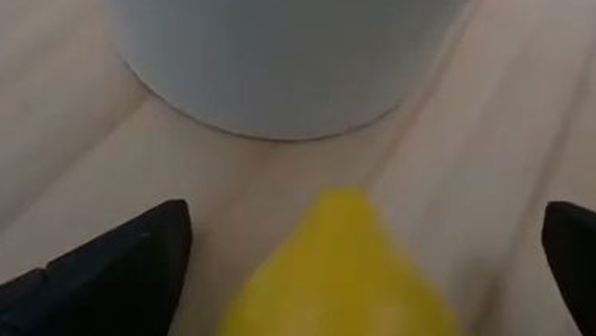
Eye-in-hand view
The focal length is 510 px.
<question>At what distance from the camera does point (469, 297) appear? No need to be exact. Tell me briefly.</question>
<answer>Point (469, 297) sits about 110 millimeters away.</answer>
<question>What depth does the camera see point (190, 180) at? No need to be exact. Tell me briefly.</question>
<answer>It's roughly 112 millimeters from the lens.</answer>
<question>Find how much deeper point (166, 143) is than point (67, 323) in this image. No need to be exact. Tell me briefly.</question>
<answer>48 millimeters farther.</answer>
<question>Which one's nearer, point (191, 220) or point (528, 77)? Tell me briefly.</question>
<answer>The nearer one is point (191, 220).</answer>
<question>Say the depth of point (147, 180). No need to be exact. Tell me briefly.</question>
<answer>Close to 111 millimeters.</answer>
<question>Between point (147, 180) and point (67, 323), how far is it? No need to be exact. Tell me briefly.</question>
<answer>47 millimeters or so.</answer>
